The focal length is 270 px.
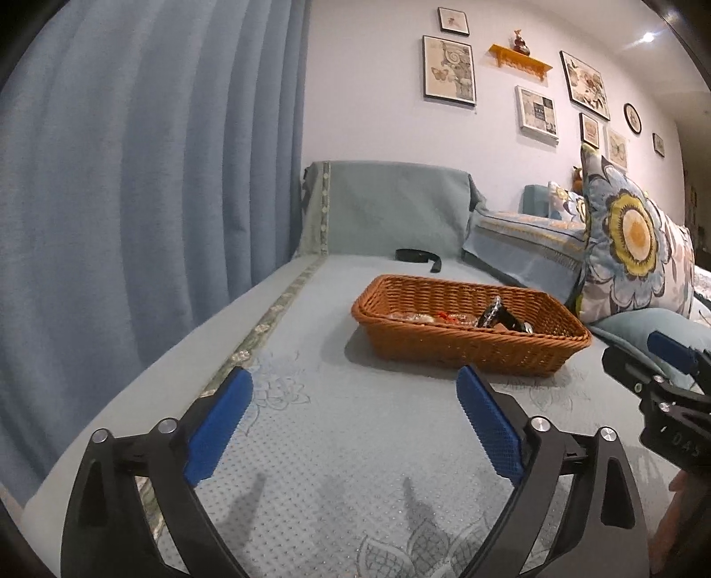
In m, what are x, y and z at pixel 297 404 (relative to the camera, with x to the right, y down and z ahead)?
(-0.055, 0.103, 0.238)

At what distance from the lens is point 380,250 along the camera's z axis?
3.908 feet

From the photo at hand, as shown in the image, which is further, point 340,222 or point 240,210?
point 340,222

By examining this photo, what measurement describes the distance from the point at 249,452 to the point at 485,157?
5.255 ft

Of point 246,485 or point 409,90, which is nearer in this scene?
point 246,485

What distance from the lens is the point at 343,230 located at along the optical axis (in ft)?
3.92

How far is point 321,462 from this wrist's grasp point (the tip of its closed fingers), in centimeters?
10.3

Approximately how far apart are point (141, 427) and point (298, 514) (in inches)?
6.91

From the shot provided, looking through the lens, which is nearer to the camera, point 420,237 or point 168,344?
point 168,344

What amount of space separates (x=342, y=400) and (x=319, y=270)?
0.62m

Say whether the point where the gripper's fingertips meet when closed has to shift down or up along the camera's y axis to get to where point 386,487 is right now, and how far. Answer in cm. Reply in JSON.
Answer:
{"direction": "down", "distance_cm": 9.7}

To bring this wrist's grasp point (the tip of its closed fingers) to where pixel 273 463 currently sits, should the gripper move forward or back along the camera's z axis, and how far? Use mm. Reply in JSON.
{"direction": "forward", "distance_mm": 37}

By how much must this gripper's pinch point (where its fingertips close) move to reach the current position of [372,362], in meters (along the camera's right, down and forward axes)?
(0.019, 0.045, 0.181)

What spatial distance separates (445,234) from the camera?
117.9 centimetres

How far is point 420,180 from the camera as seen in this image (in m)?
1.17

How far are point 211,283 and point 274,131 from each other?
1.849 feet

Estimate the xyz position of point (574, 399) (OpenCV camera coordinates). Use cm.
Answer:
(24.4, 11.8, 21.3)

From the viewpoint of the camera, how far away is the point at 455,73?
1.08 meters

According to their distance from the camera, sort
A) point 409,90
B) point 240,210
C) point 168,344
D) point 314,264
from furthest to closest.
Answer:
point 409,90 > point 314,264 > point 240,210 > point 168,344

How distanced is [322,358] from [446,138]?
1394 mm

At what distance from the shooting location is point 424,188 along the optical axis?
1.17 m

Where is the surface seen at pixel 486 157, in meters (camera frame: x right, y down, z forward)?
(0.725, -0.755, 1.251)

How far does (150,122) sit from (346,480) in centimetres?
57.6

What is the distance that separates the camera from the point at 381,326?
0.28 meters

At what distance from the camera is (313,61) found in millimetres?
1113

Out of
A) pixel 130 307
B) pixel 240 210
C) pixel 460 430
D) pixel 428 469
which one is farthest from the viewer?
pixel 240 210

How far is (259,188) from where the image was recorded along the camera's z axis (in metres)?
0.79
